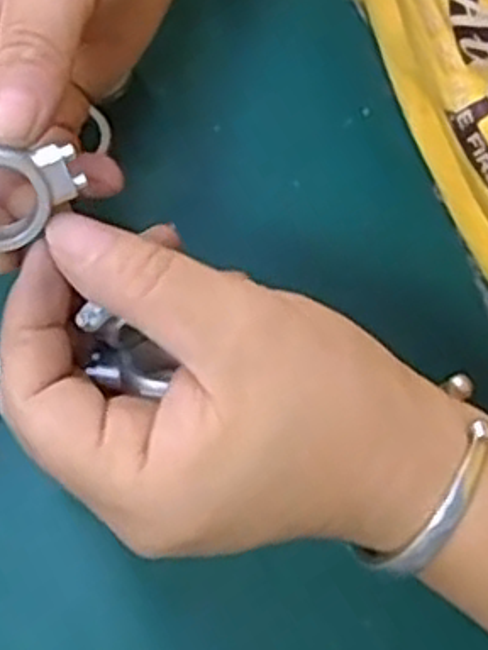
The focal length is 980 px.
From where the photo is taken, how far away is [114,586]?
306 millimetres

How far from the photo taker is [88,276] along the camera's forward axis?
9.19 inches

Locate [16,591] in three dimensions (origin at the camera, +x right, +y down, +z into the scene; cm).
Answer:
(-6.8, 7.8, 30.1)

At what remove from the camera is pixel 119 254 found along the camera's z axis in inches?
9.18

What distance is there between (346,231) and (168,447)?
0.425ft

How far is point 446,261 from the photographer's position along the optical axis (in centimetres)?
33.2

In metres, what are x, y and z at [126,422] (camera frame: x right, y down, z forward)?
(-0.027, 0.022, 0.229)

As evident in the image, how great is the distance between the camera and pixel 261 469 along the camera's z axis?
0.224 m

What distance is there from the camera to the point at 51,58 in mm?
237

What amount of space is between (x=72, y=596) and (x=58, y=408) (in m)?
0.096

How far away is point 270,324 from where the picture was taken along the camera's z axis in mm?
230

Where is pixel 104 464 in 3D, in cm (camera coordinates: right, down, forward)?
(-3.1, 3.1, 22.4)

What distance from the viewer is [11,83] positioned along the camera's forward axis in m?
0.234

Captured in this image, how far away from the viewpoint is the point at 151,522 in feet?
0.736
